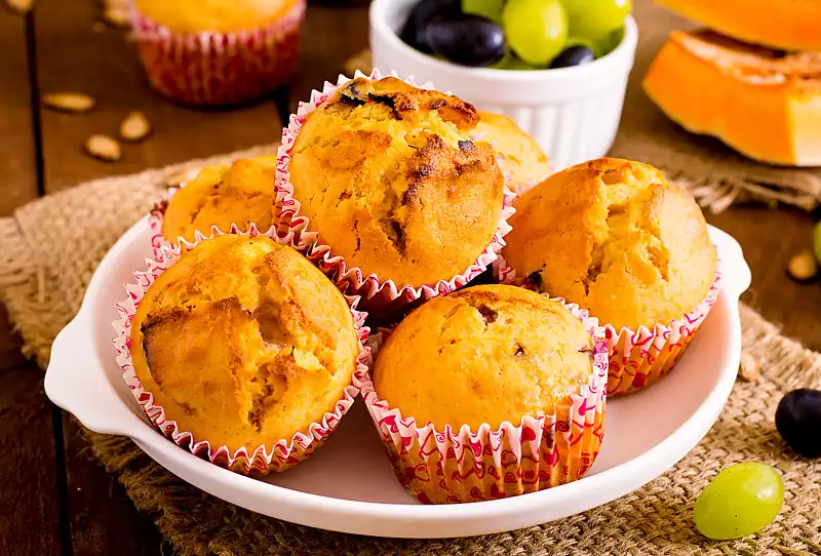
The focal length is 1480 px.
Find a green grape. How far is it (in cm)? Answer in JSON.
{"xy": [739, 502], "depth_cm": 44.8}
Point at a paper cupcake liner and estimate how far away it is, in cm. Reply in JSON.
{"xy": [202, 446], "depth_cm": 42.2}
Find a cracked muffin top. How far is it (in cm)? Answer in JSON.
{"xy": [243, 342], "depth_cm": 41.9}
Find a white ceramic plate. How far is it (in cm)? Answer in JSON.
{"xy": [358, 449], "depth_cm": 45.5}
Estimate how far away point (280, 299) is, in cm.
42.6
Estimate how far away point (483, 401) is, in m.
0.42
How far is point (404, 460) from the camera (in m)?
0.43
